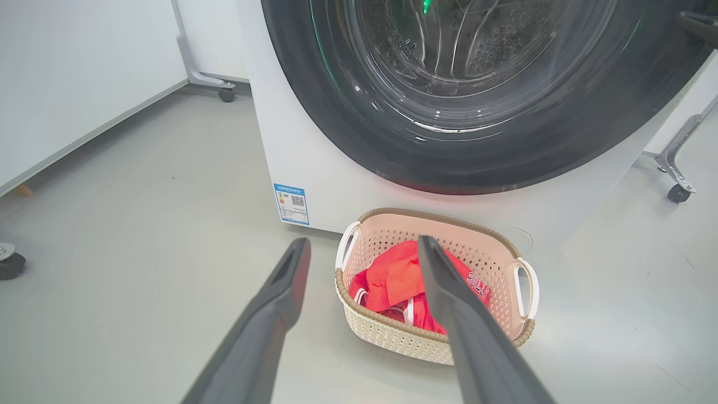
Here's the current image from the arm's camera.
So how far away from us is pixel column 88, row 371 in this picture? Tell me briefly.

The distance from the camera to pixel column 88, row 371 is 32.5 centimetres.

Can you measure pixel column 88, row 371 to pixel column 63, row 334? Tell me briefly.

The straight-line distance between pixel column 88, row 371 and pixel column 63, row 334 is 6.5 centimetres.

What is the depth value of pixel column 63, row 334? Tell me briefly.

The distance from the camera to pixel column 63, row 334 is 33.7 centimetres.

